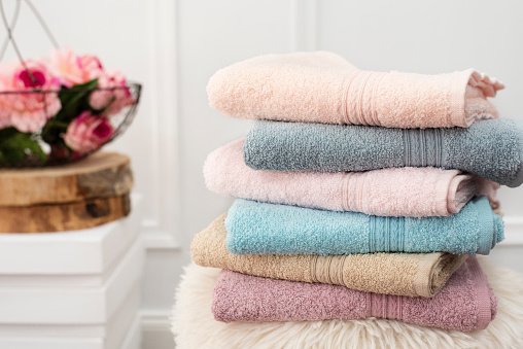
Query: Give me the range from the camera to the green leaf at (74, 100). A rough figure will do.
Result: roughly 1.2 m
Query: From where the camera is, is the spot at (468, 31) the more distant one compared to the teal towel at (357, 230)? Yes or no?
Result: yes
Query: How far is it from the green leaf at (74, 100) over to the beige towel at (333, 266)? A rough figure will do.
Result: roughly 0.6 m
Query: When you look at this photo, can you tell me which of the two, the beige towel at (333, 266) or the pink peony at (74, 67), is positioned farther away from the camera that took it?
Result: the pink peony
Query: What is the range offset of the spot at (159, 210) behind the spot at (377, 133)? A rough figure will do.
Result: roughly 0.7 m
